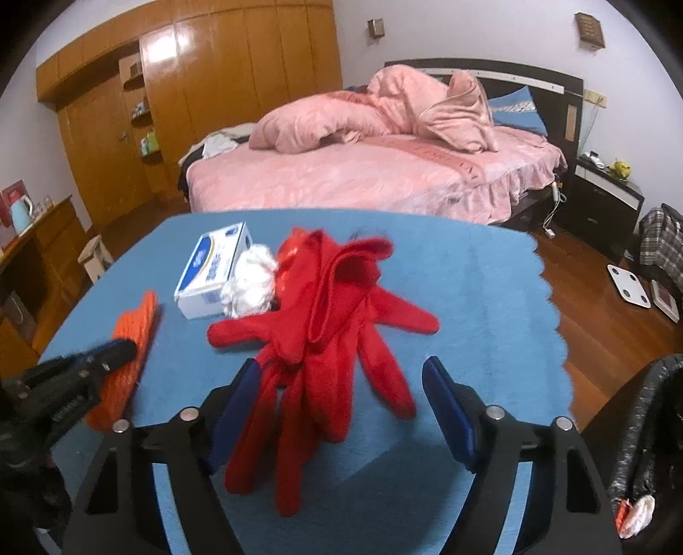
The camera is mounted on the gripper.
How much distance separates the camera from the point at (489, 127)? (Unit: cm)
About 72.8 cm from the camera.
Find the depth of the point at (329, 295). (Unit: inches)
The point at (329, 295) sits about 4.8 in away.
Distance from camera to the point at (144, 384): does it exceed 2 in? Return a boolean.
true
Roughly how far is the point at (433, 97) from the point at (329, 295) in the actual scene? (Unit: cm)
My estimate is 104.8 cm.
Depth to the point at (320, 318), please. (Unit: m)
Roughly 0.122 m from the viewpoint.
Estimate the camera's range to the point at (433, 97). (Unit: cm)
Close to 76.1 cm.
